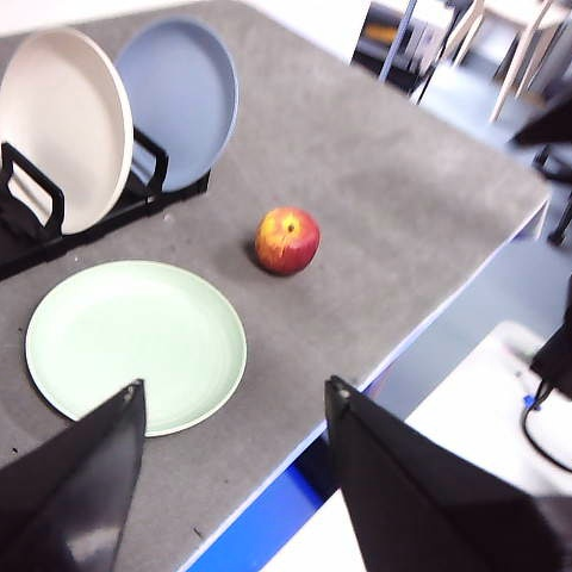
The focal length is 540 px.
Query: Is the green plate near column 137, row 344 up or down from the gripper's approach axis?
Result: You'd move down.
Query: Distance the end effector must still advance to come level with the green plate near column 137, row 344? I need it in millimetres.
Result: Estimated 354 millimetres.
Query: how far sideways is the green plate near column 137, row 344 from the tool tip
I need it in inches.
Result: Should be 3.8 inches to the left.
